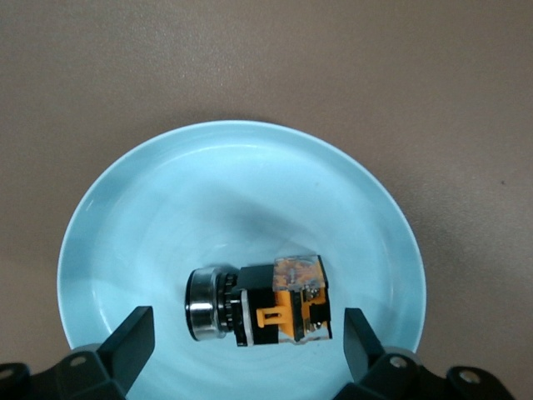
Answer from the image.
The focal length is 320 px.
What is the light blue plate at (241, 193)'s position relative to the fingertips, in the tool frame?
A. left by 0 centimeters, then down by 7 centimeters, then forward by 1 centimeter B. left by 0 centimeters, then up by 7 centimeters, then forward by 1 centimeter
B

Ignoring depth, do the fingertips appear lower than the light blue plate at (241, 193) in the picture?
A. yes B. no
A

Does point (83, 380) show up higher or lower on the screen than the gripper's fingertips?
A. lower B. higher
A

